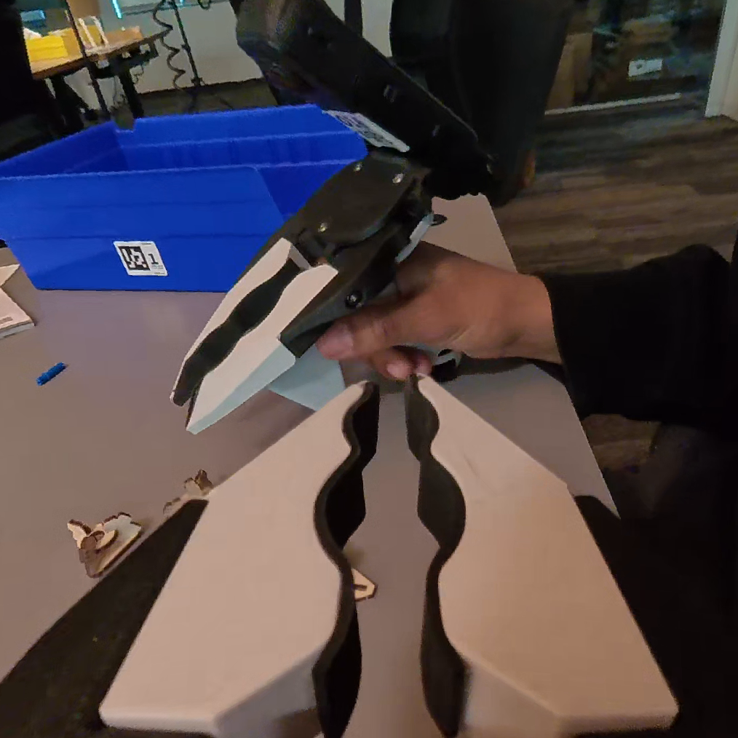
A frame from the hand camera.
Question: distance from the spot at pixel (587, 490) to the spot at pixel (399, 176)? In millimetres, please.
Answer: 170

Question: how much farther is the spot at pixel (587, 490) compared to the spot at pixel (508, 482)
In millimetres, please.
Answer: 170

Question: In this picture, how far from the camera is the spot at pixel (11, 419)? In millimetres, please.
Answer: 394

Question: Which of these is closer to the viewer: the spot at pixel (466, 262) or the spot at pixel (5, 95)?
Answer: spot at pixel (466, 262)

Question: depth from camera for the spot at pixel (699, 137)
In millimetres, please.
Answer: 3260

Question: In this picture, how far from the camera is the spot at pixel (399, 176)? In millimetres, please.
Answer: 282

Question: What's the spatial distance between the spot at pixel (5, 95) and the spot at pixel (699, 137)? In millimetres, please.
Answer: 3209

